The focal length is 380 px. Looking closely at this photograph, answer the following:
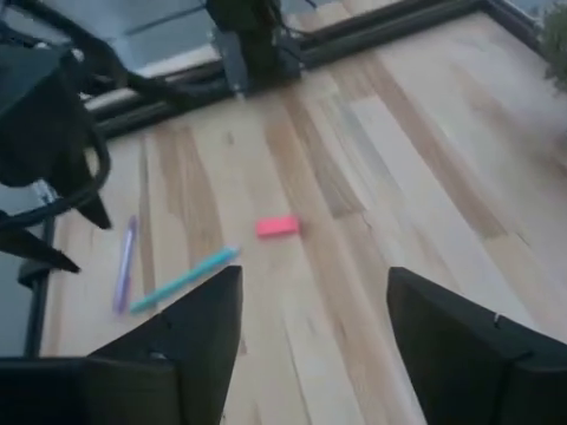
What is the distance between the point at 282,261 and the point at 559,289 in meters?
0.270

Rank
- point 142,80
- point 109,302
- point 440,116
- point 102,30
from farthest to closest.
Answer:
point 102,30 → point 142,80 → point 440,116 → point 109,302

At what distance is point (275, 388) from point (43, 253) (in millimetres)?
236

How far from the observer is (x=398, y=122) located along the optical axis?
1.705ft

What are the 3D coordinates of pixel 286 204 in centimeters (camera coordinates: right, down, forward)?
(0.3, -0.9, 47.7)

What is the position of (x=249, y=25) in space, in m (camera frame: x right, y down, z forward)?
(-0.048, -0.266, 0.544)

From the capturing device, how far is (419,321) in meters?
0.087

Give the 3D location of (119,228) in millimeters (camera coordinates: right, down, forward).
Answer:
(-219, 21, 510)

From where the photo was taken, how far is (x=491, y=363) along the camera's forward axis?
2.46 inches

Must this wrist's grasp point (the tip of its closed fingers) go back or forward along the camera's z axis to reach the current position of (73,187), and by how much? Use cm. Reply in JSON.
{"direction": "forward", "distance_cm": 13.1}

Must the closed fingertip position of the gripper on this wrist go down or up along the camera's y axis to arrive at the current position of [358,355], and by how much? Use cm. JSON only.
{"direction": "down", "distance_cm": 11.6}

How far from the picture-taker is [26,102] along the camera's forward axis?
0.147 meters

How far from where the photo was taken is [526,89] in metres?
0.508

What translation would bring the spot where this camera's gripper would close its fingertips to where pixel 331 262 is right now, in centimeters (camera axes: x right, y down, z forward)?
(4.3, 3.6, 31.1)

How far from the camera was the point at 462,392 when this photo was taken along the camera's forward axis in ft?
0.233

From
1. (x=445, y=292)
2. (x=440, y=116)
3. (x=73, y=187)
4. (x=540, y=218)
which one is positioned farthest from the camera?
(x=440, y=116)

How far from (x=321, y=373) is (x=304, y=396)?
0.026m

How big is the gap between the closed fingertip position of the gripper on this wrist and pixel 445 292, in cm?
3.5

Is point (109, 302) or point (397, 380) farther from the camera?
point (109, 302)

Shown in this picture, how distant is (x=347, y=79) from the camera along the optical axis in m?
0.592

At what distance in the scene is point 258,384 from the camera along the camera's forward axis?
36.2 cm

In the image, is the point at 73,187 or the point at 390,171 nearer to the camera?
the point at 73,187

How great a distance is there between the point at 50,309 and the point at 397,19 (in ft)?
2.182

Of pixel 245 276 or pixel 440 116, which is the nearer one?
pixel 245 276

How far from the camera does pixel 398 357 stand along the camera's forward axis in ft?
1.154

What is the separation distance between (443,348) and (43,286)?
530mm

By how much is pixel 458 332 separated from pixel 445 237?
367 mm
